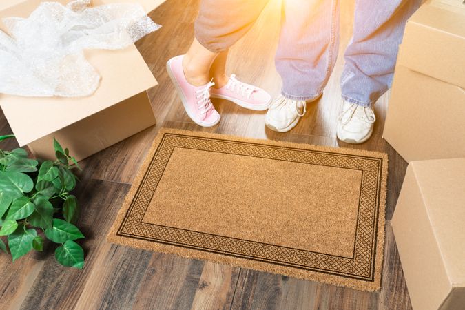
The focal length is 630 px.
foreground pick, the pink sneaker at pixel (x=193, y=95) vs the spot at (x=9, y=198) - the spot at (x=9, y=198)
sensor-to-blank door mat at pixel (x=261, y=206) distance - 1.76 m
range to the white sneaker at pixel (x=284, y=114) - 1.92 m
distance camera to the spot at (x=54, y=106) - 1.73 m
